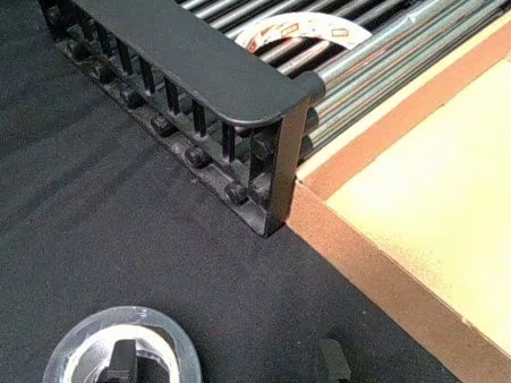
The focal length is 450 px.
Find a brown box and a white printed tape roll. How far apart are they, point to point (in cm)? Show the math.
Brown box: at (436, 202), depth ≈ 22.6 cm
White printed tape roll: at (325, 26), depth ≈ 27.8 cm
Difference across the image ≈ 12.0 cm
Depth difference = 27.8 − 22.6 = 5.2 cm
Straight-line distance = √(difference across the image² + depth difference²) = √(12.0² + 5.2²) = 13.1 cm
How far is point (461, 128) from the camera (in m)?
0.252
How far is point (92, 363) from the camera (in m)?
0.178
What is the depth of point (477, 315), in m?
0.193
